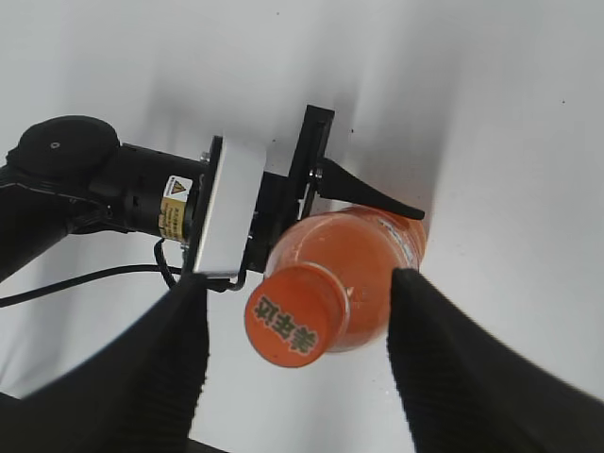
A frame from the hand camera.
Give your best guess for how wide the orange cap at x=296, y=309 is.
About 41 millimetres

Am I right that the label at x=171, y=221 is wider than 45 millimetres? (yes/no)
No

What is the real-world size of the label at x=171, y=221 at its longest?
About 50 millimetres

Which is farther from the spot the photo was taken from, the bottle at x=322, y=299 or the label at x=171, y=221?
The label

